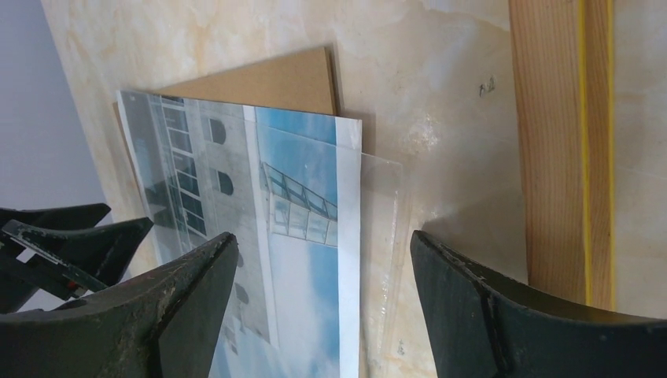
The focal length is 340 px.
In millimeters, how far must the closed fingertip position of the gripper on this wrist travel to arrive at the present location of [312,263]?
56

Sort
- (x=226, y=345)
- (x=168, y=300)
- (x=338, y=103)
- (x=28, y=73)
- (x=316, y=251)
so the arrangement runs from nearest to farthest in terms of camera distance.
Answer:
(x=168, y=300) → (x=338, y=103) → (x=316, y=251) → (x=226, y=345) → (x=28, y=73)

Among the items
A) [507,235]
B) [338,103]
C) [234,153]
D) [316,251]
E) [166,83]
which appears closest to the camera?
[507,235]

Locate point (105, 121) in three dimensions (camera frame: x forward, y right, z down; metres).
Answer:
(0.399, -0.271, -0.082)

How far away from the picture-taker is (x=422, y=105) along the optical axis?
131mm

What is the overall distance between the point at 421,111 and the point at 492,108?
1.05 inches

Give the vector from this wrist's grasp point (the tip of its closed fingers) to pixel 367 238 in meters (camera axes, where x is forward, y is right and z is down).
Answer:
(0.020, 0.021, 0.003)

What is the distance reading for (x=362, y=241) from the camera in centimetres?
17.2

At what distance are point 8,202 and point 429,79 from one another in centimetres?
60.0

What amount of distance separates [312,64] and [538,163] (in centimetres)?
10.5

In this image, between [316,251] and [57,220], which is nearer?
[316,251]

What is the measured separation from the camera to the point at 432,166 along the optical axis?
0.443 feet

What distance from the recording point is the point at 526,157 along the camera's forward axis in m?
0.098

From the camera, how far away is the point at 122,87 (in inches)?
13.15

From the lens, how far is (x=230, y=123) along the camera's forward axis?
0.710ft

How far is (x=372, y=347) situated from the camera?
0.191 metres

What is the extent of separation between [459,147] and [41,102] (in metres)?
0.600

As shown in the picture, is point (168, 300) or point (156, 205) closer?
point (168, 300)

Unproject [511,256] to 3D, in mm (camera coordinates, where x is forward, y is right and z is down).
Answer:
(124, 65, 24)

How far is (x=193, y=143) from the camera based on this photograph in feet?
0.845

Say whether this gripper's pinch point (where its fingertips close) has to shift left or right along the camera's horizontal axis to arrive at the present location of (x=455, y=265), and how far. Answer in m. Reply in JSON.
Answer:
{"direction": "right", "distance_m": 0.041}

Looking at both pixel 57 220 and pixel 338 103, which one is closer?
pixel 338 103

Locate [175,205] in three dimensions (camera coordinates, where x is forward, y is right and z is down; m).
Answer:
(0.314, -0.147, 0.014)

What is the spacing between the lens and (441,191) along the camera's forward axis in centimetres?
13.6

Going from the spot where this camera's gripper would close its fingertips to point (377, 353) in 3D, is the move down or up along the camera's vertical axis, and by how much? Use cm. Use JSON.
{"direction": "down", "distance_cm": 7.0}

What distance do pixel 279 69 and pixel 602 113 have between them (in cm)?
13.7
